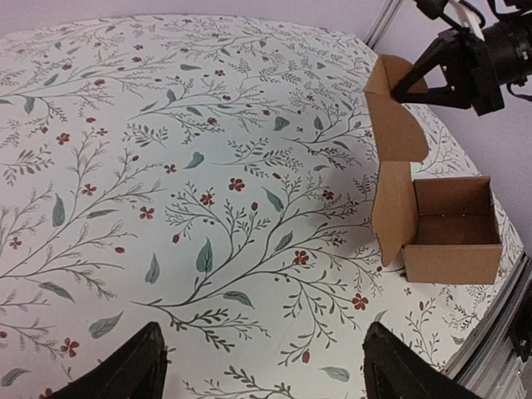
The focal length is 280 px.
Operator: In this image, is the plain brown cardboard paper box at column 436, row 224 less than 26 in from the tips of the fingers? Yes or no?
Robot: yes
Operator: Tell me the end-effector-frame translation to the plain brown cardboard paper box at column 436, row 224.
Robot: right: 8.7 in, down: 3.2 in and forward: 8.3 in
